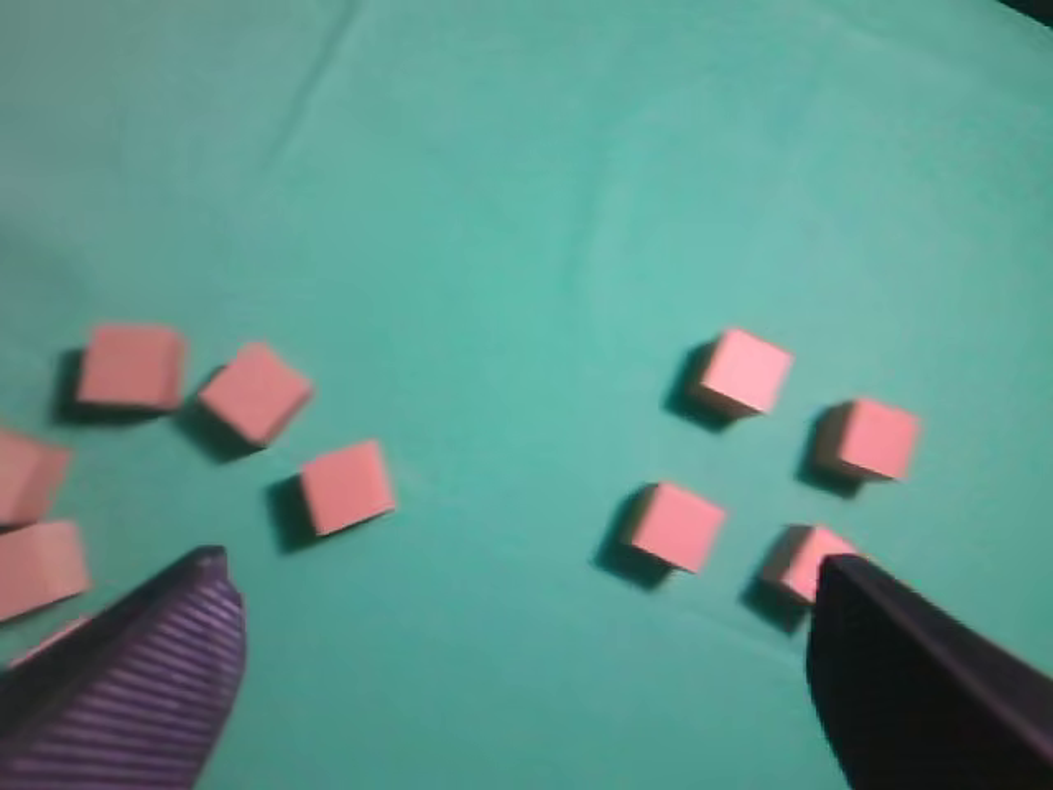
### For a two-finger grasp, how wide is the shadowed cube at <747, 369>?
roughly 3.3 cm

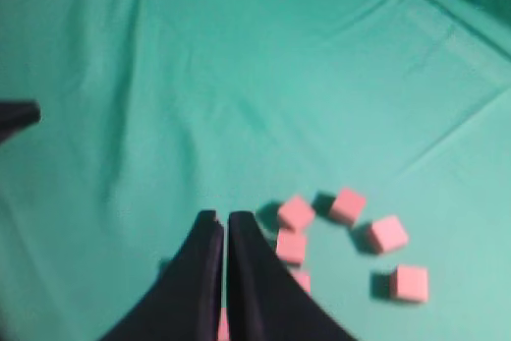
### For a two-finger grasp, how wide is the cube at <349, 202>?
roughly 2.8 cm

